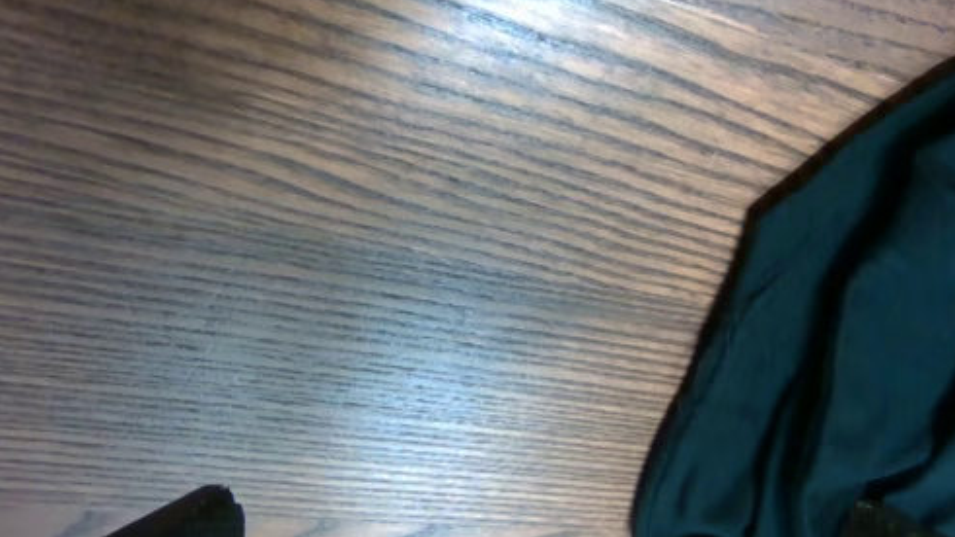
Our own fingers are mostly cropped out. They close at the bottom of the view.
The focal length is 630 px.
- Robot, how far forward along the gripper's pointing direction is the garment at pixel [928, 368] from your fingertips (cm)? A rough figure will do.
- 10 cm
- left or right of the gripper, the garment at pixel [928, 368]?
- right
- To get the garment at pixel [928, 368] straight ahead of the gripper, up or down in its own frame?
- down
